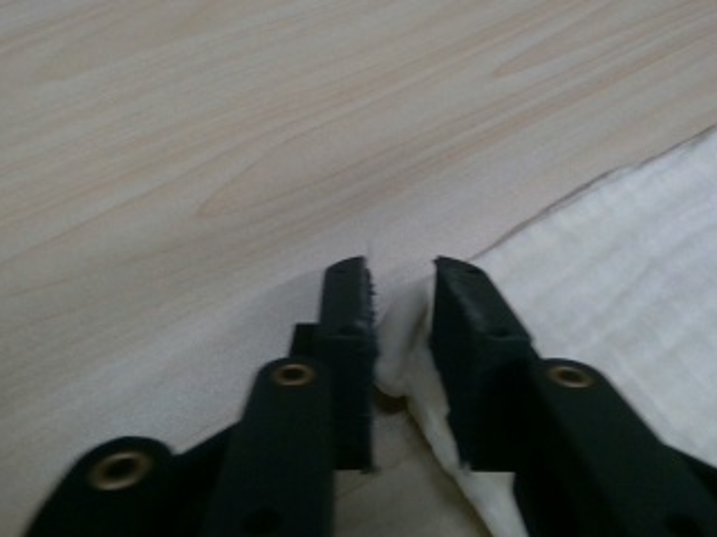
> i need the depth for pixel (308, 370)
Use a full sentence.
Seen from the camera, pixel (308, 370) lies at a depth of 0.070 metres.
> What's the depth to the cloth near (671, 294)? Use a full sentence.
The camera sees the cloth near (671, 294) at a depth of 0.122 metres.
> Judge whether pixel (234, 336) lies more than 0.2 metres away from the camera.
No
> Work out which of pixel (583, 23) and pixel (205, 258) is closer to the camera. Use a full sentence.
For pixel (583, 23) versus pixel (205, 258), closer to the camera is pixel (205, 258).
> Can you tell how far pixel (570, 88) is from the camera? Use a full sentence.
The distance between the camera and pixel (570, 88) comes out to 0.152 metres.
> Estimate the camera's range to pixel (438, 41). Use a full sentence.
In this image, the depth of pixel (438, 41) is roughly 0.159 metres.
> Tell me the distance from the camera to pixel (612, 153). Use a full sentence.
In this image, the depth of pixel (612, 153) is roughly 0.141 metres.
